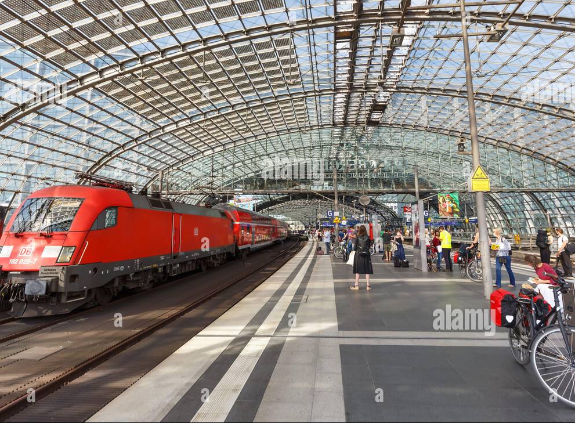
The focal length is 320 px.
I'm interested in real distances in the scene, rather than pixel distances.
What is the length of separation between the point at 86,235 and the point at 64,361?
3.35 m

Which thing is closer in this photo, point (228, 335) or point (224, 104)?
point (228, 335)

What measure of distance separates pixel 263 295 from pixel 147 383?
18.7 ft

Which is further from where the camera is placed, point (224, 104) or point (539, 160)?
point (539, 160)

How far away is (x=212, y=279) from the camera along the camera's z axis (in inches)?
550

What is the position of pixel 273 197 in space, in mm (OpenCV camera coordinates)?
(-2909, -3062, 68618)

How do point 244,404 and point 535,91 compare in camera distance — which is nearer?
point 244,404

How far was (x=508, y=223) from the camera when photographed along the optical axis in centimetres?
5317

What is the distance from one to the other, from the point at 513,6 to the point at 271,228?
1142 inches

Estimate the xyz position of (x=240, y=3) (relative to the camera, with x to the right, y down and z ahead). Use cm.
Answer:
(-274, -1217, 1850)

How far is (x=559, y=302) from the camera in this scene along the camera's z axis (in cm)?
368

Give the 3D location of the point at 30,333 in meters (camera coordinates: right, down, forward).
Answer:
(-5.10, 2.42, 6.66)

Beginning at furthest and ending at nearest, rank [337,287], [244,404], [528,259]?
[337,287], [528,259], [244,404]

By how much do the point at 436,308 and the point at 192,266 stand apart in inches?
433

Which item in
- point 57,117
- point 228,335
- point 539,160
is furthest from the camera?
point 539,160

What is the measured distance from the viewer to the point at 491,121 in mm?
35818

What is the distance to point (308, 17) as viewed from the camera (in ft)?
66.1

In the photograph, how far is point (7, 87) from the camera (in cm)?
2173

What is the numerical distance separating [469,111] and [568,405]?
668 cm

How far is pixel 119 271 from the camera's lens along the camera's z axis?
887cm

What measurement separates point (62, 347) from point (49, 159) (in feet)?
107

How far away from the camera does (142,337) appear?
6.12 m

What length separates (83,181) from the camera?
31.4 ft
